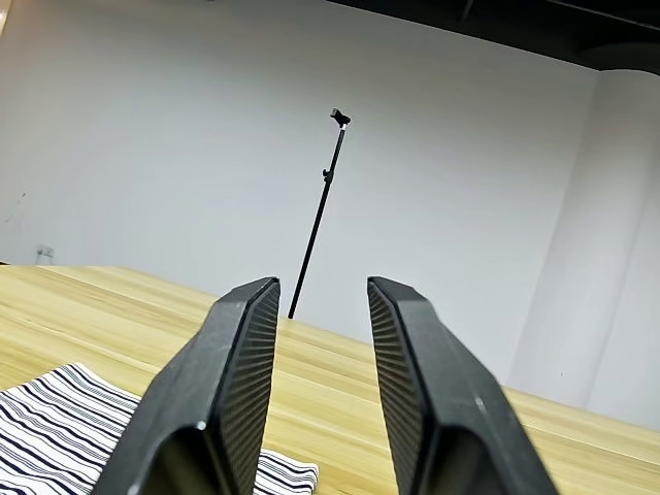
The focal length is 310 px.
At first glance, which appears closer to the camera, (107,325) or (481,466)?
(481,466)

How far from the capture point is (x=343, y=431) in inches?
15.67

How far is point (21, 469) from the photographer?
22.2 cm

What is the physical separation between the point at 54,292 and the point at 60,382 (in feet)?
1.157

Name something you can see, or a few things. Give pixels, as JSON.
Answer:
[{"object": "thin stand", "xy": [321, 212]}]

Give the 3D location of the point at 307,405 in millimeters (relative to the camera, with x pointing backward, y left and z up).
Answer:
(-437, 28, -194)

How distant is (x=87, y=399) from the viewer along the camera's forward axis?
0.322 meters

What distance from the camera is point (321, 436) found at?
1.227ft

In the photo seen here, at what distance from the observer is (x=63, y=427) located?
0.278 m

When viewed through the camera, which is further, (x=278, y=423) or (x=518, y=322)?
(x=518, y=322)

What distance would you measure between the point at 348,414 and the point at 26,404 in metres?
0.359

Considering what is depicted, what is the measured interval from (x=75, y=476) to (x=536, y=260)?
2.629 metres

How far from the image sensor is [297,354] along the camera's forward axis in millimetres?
629

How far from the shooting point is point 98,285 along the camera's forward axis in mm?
716

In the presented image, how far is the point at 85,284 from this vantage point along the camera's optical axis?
69.8cm

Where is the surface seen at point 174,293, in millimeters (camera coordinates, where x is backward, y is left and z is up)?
(-832, 407, -72)

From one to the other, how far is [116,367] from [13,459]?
172 mm

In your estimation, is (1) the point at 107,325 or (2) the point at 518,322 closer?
(1) the point at 107,325
